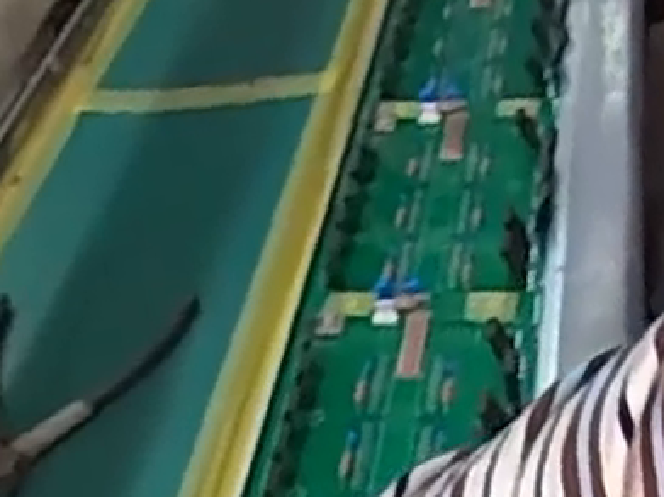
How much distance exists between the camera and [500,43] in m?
0.84

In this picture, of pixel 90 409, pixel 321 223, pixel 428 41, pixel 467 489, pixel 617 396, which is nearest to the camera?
pixel 617 396

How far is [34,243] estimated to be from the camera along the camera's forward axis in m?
0.74

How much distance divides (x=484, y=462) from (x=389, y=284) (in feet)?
1.08

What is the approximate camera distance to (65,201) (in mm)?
777

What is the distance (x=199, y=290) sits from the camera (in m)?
0.69

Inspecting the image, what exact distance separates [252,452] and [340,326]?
0.312 ft

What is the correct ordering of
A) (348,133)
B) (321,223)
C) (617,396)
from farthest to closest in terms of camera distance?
(348,133), (321,223), (617,396)

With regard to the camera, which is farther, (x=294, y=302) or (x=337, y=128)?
(x=337, y=128)

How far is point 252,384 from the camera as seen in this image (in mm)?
621

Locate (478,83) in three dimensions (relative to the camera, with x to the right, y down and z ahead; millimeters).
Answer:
(89, -101, 808)

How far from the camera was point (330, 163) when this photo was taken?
2.438 feet

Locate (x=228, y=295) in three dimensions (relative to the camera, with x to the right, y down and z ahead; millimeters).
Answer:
(-53, 25, 689)

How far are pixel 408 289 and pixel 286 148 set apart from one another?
162mm

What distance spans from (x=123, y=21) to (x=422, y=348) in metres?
0.44

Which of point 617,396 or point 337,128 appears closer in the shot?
point 617,396

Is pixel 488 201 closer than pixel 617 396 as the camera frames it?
No

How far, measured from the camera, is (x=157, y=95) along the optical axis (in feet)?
2.75

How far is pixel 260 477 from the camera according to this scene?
574 millimetres

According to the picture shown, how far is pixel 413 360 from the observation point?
2.078 feet

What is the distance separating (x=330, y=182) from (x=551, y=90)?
0.531 feet

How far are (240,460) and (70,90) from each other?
35.4 centimetres

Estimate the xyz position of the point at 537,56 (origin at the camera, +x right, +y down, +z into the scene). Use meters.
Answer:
(0.129, -0.120, 0.827)
